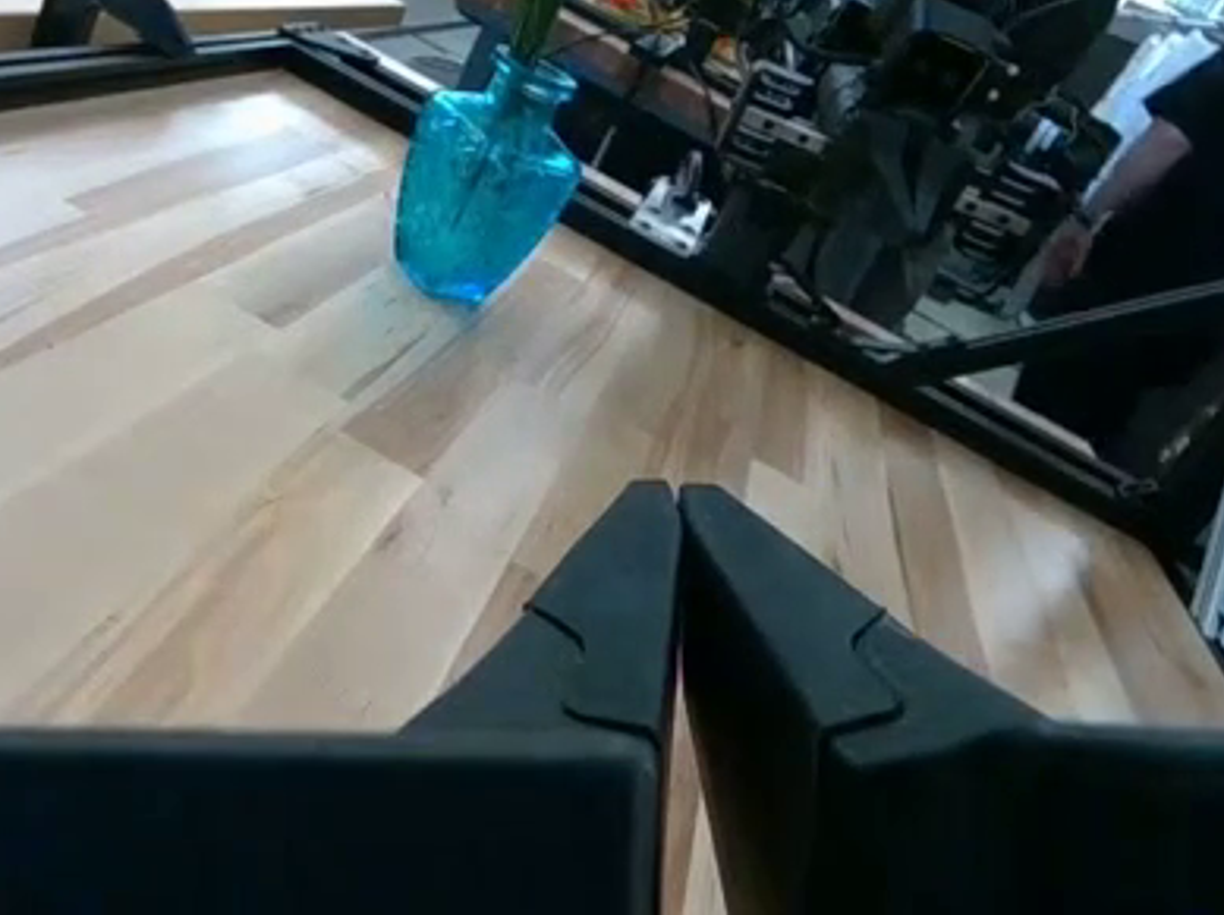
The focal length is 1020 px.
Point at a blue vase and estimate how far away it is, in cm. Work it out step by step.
Location: (492, 165)
Opposite edges: (446, 297), (528, 66)
Size in pixels = sqrt((528 - 446)^2 + (297 - 66)^2) = 245 px
Actual size ≈ 12.5 cm
Depth = focal length * actual size / size in pixels = 1020 * 12.5 / 245 = 52.0 cm
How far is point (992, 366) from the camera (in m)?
0.719
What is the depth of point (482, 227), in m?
0.513
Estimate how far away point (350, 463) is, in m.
0.382
